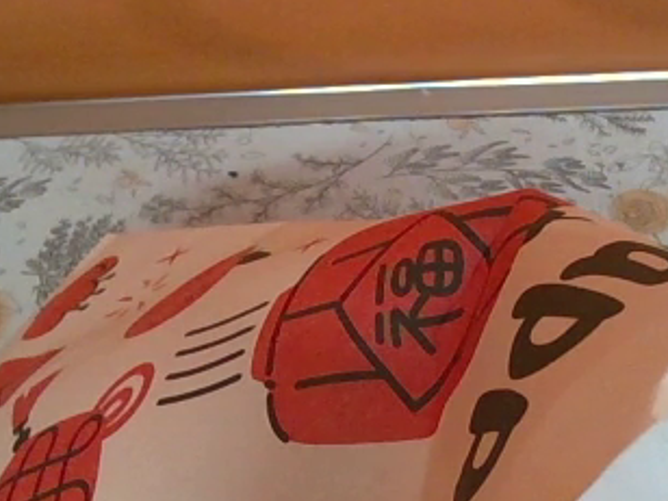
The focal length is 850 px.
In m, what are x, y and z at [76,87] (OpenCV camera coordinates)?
(-0.142, -0.090, 0.490)

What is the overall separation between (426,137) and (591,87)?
9.4 cm

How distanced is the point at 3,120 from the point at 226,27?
131 mm

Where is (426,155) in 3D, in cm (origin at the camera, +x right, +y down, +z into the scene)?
(4.7, -4.8, 42.5)

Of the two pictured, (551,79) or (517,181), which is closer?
(517,181)

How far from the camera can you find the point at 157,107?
470 millimetres

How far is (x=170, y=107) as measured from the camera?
18.47 inches

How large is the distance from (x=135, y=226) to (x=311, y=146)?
9.5cm

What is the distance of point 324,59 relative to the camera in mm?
471

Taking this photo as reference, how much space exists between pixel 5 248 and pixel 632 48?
33.9cm

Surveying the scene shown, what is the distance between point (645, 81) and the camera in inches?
17.44

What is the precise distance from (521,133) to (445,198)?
5.7 centimetres

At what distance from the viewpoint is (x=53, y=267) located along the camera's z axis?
0.409 meters

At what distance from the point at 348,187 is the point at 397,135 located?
0.041 m

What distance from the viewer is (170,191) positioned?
1.403 ft

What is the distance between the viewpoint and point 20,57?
1.557 ft

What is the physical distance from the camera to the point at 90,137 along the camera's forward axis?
17.87 inches

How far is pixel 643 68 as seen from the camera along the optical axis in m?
0.455

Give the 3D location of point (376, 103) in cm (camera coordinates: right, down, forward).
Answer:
(2.3, -7.8, 45.3)
